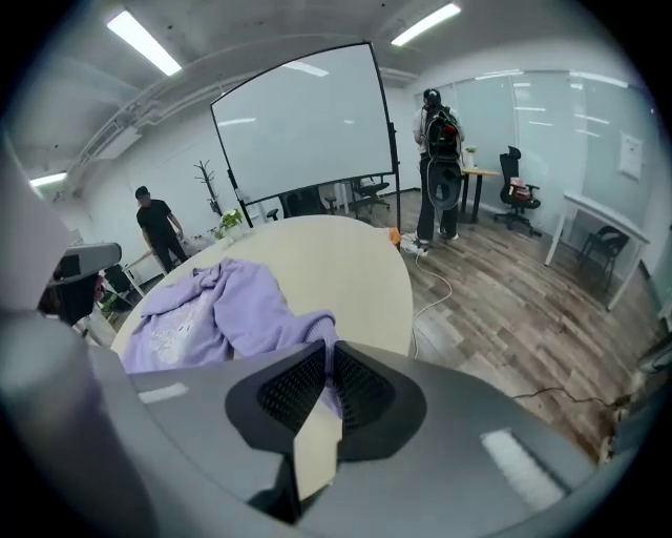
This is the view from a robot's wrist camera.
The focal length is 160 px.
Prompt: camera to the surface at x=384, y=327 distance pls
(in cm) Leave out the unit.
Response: 20.1

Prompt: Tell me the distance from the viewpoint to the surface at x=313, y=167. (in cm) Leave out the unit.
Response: 98.2

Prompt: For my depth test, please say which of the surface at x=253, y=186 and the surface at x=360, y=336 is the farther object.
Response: surface at x=253, y=186

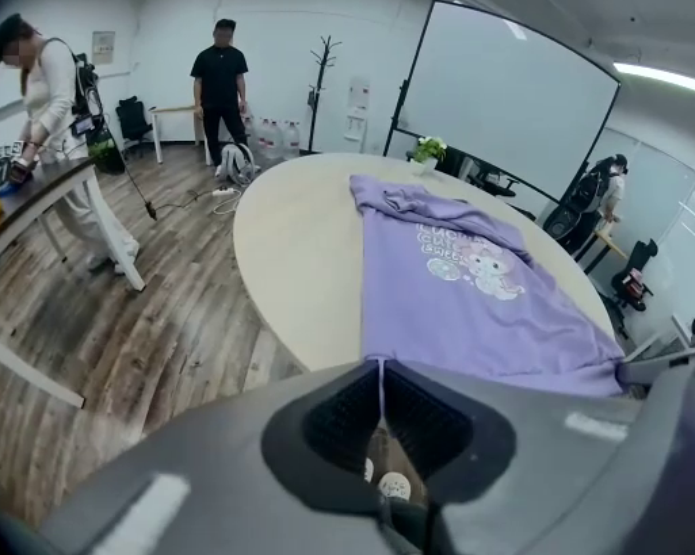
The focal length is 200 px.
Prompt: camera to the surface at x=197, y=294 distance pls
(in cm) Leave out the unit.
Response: 106.1

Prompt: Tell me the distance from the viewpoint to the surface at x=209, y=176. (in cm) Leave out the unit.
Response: 201.0

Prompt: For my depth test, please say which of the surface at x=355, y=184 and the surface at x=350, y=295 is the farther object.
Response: surface at x=355, y=184

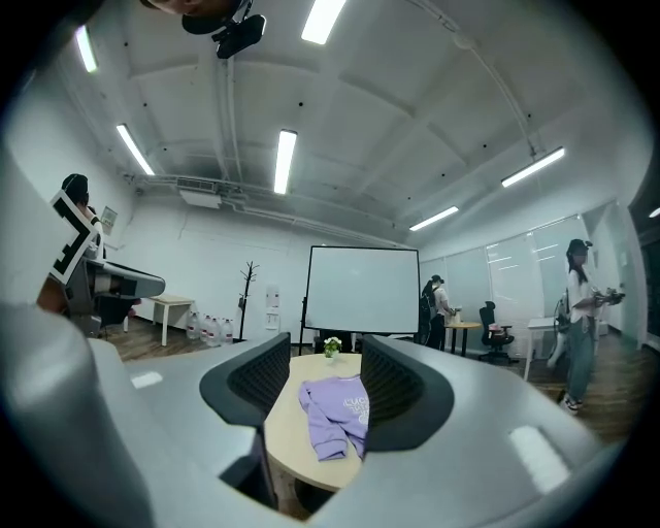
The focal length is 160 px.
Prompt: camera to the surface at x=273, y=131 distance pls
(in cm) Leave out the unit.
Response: 210.1

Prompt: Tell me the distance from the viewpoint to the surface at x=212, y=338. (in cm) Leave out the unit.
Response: 233.9

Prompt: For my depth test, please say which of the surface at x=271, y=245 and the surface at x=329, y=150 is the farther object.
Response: surface at x=271, y=245

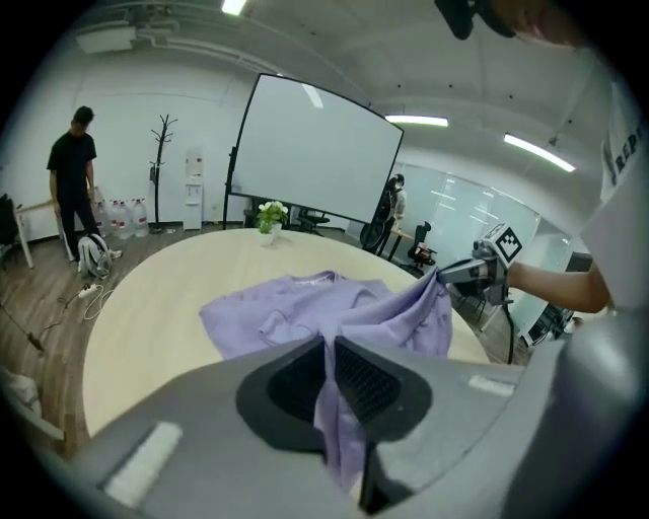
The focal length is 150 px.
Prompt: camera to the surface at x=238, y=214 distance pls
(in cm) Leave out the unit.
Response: 262.5

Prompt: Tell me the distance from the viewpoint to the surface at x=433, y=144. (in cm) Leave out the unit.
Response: 262.8

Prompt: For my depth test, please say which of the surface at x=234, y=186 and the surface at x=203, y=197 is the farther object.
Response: surface at x=203, y=197

